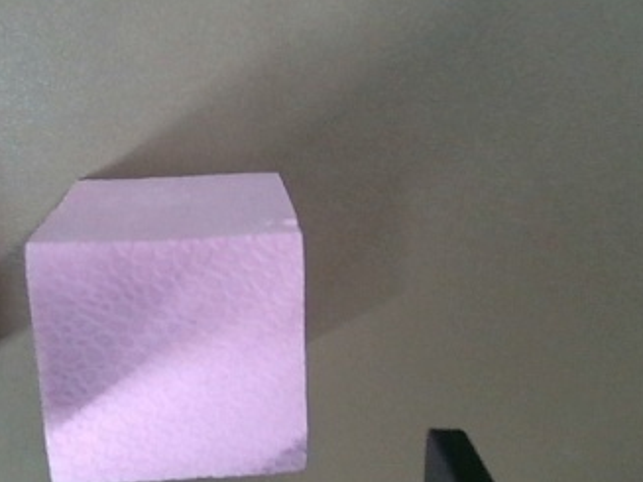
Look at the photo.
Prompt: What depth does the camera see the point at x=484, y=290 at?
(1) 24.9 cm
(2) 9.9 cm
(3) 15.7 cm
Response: 1

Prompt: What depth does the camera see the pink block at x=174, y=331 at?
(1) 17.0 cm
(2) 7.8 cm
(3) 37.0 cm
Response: 1

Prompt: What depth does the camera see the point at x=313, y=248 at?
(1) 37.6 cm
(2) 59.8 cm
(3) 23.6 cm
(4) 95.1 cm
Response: 3

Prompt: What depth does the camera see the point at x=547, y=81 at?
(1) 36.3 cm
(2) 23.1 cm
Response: 2

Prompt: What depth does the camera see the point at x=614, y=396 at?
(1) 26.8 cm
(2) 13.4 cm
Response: 1

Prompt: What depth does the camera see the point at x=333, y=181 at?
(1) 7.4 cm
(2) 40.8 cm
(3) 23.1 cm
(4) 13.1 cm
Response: 3

